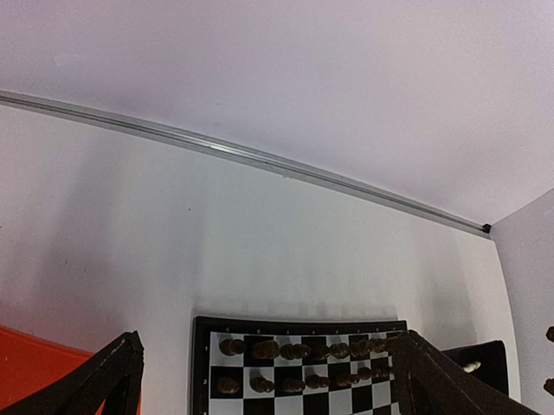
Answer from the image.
(1) Which sits closer to the camera, the metal rail at pixel (260, 157) or the surface at (99, 189), in this frame?
Options: the surface at (99, 189) | the metal rail at pixel (260, 157)
Solution: the surface at (99, 189)
(2) When you look at this picture and think about how far things are from the camera, which would you say is nearer, the surface at (396, 88) or the surface at (355, 225)?
Options: the surface at (355, 225) | the surface at (396, 88)
Solution: the surface at (396, 88)
(3) Estimate the distance between the camera and the surface at (367, 327).
Options: 12.8 in | 24.4 in | 6.7 in | 46.6 in
Solution: 12.8 in
(4) For this image, determine the depth of the surface at (371, 300).
Options: 14.4 in | 5.6 in | 9.0 in
Solution: 14.4 in
(5) From the camera, how far is the surface at (269, 206)?
Options: 31.8 in | 68.8 in | 14.7 in | 148.9 in
Solution: 14.7 in
